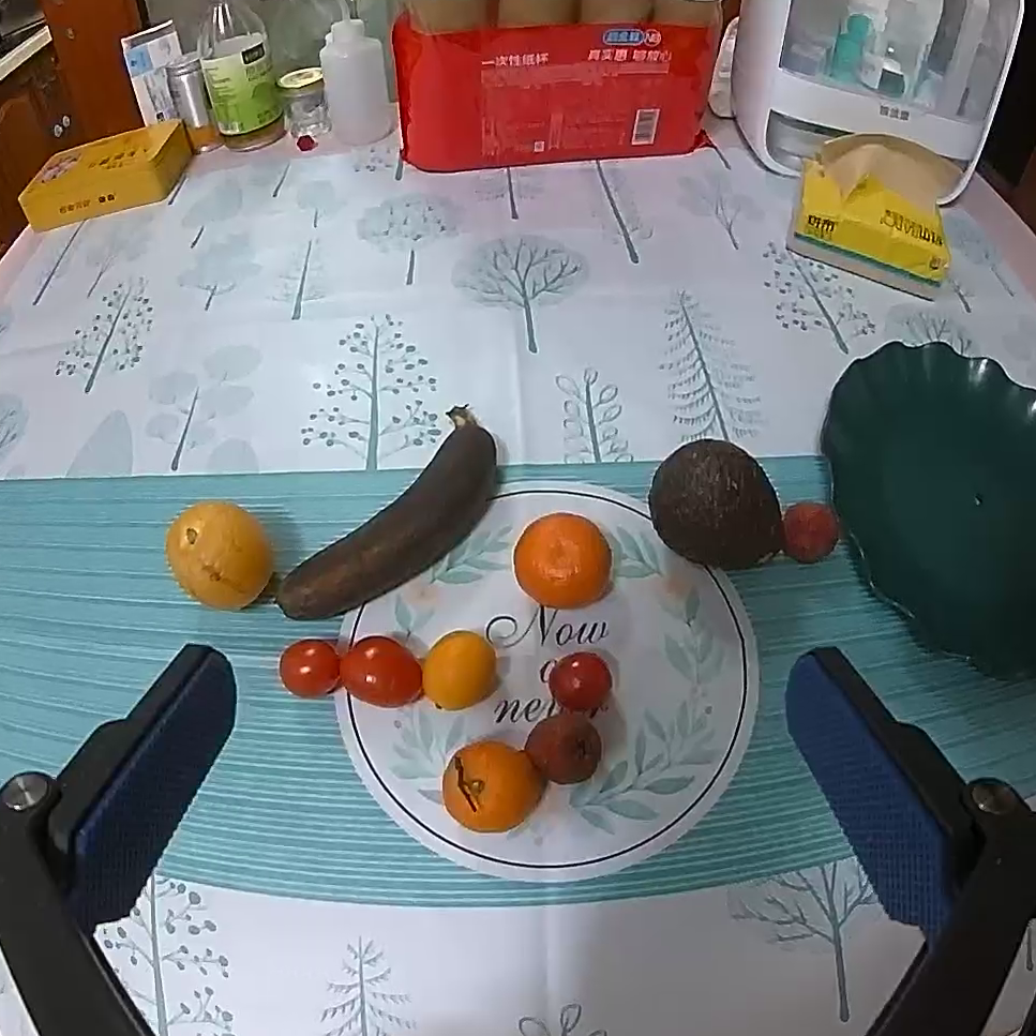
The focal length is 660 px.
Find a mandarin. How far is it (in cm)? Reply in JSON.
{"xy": [564, 560], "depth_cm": 29.6}
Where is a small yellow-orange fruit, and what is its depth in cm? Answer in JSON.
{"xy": [460, 670], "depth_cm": 27.3}
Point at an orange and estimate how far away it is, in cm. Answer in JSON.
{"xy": [219, 552], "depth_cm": 28.4}
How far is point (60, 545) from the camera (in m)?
0.336
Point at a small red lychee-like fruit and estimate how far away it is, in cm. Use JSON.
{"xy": [810, 530], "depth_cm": 30.9}
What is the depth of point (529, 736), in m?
0.263
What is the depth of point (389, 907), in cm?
23.5
